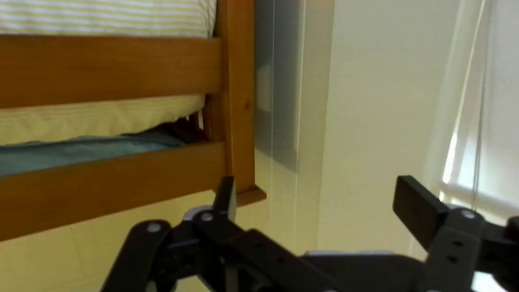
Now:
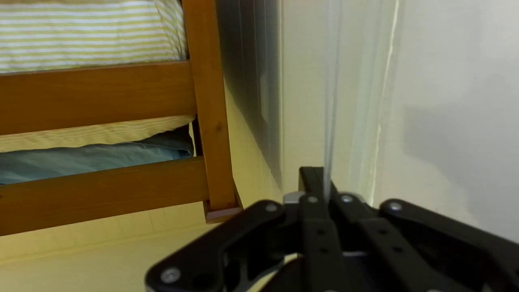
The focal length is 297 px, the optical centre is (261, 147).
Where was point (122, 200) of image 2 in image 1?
[140, 189]
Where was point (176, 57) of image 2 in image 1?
[205, 35]
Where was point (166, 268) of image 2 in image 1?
on the gripper
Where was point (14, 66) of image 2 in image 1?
[29, 27]
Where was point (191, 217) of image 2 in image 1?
hidden
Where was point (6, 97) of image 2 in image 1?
[19, 62]
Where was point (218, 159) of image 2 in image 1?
[243, 140]
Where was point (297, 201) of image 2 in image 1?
on the gripper
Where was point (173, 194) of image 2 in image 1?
[194, 181]
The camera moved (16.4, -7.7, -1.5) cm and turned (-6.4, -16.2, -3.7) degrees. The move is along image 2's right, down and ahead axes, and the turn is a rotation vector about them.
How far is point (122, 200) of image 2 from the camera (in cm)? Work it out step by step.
Same point in image 1: (140, 189)
Lens distortion: small
Corrected for the turn = (140, 189) rotated by (6.4, 16.2, 3.7) degrees = (229, 149)
Shift in x = 229 - 122 = 107 px
Pixels from centre = 229 - 261 = -32 px
Depth = (focal length * move right - pixels from centre * move ahead) / shift = (297 * 16.4 - (-32) * (-1.5)) / 107 = (4870.8 - 48) / 107 = 4822.8 / 107 = 45.1 cm
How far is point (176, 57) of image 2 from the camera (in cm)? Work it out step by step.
Same point in image 1: (205, 35)
Lens distortion: small
Corrected for the turn = (205, 35) rotated by (6.4, 16.2, 3.7) degrees = (298, -4)
Shift in x = 298 - 176 = 122 px
Pixels from centre = 298 - 261 = 37 px
Depth = (focal length * move right - pixels from centre * move ahead) / shift = (297 * 16.4 - 37 * (-1.5)) / 122 = (4870.8 - (-55.5)) / 122 = 4926.3 / 122 = 40.4 cm
